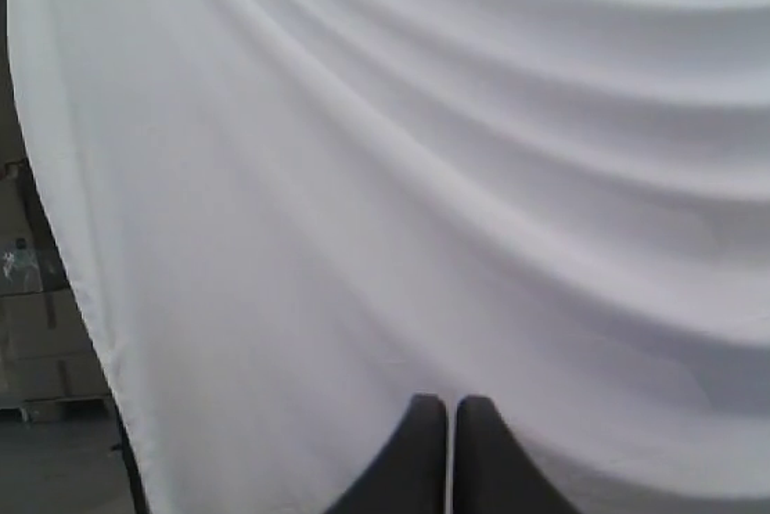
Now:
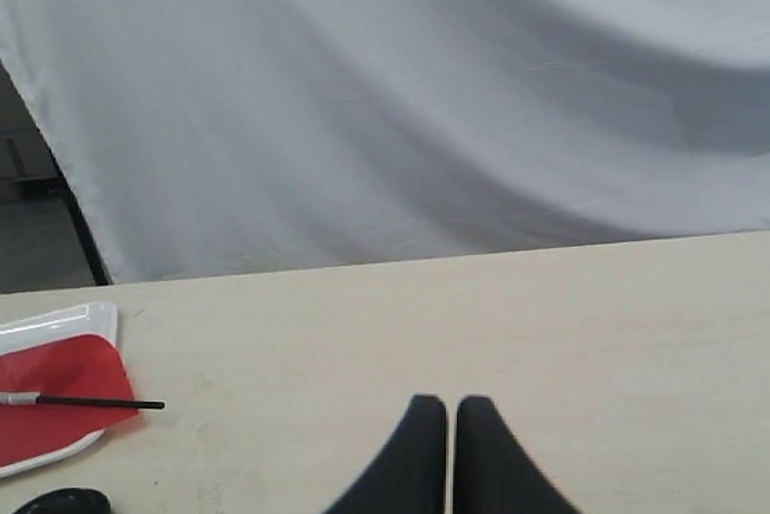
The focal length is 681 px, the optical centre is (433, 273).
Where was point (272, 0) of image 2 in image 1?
[329, 283]
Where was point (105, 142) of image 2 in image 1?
[169, 400]
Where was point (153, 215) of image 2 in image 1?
[202, 468]
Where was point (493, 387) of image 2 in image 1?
out of view
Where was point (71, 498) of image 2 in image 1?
out of view
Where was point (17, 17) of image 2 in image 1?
[108, 296]
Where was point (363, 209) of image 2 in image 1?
hidden
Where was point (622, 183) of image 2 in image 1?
[650, 444]
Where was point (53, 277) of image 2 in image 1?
[86, 506]
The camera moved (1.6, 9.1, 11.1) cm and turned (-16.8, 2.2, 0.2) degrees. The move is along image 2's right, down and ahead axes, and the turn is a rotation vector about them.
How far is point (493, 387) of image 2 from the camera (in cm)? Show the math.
Same point in image 1: out of view, so can't triangulate
Estimated depth ≈ 49.8 cm
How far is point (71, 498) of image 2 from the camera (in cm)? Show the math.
Same point in image 1: out of view, so can't triangulate
Estimated depth ≈ 41.8 cm
